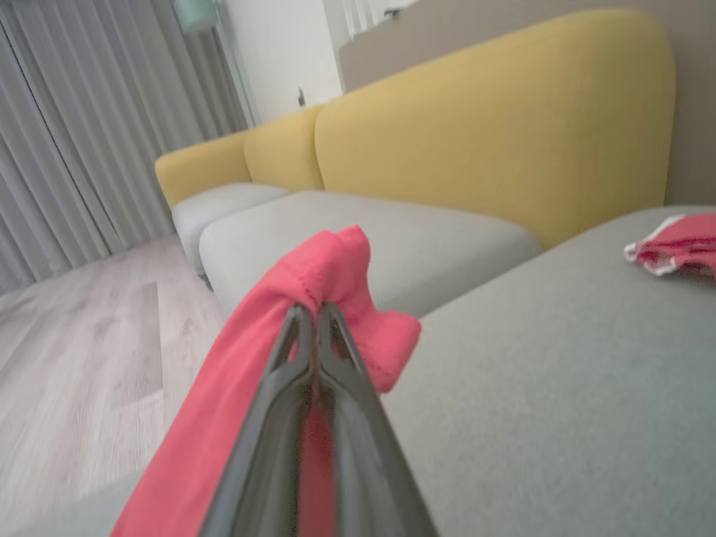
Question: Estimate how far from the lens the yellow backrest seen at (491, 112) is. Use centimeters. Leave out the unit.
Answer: 77.9

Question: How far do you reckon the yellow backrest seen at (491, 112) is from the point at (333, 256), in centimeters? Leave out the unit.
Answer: 79.0

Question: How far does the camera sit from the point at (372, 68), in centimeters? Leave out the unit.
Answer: 155.8

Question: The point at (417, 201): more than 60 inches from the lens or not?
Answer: no

